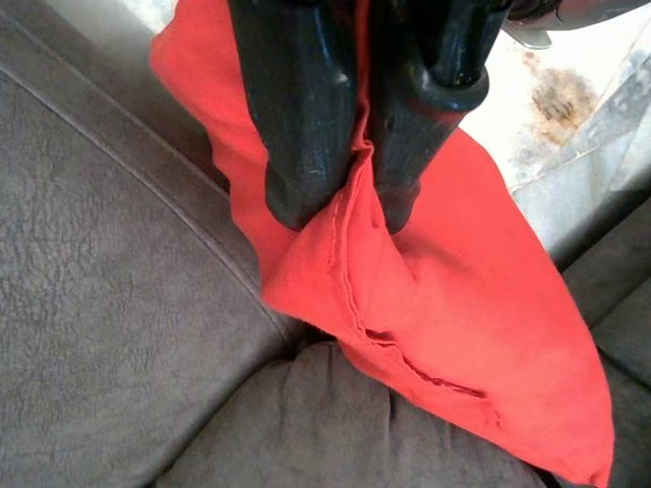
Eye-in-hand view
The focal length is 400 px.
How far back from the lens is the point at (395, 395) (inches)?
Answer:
The camera is 8.5in from the point at (395, 395).
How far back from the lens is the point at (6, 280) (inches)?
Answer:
The camera is 6.5in from the point at (6, 280).
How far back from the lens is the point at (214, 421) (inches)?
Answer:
The camera is 9.0in from the point at (214, 421).
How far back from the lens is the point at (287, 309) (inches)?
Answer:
The camera is 3.5in from the point at (287, 309).
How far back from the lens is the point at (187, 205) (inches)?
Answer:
The camera is 8.9in from the point at (187, 205).
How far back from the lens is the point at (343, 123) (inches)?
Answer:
The camera is 2.3in from the point at (343, 123).
